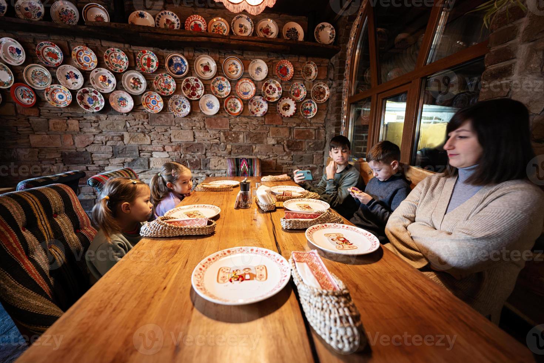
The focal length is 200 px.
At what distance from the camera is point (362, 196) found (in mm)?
1434

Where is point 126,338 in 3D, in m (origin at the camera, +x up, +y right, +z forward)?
(-0.36, -0.33, 0.45)

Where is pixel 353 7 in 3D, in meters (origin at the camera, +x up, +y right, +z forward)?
(2.39, 1.12, 2.76)

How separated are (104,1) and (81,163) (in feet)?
7.51

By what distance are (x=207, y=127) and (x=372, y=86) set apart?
2429mm

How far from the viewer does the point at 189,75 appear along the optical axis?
3.03 meters

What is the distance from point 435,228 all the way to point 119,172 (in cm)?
224

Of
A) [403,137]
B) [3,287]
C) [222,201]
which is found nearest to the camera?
[3,287]

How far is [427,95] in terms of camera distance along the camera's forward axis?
1.79 m

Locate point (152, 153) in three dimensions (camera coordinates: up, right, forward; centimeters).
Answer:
(44, -188, 316)

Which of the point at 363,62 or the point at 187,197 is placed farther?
the point at 363,62

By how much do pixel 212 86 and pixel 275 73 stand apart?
1.00 metres

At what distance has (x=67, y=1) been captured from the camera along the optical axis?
2.58 metres

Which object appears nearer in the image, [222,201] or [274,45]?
[222,201]

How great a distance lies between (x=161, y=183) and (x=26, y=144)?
2873 mm

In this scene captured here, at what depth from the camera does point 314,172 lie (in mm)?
3590

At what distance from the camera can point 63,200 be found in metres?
1.02

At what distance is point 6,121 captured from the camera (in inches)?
109

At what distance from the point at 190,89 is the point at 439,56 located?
2997 millimetres

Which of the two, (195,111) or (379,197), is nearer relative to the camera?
(379,197)

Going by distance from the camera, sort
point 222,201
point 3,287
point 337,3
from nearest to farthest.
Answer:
1. point 3,287
2. point 222,201
3. point 337,3

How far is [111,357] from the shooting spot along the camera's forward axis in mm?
414

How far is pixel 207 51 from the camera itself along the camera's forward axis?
2.99 metres
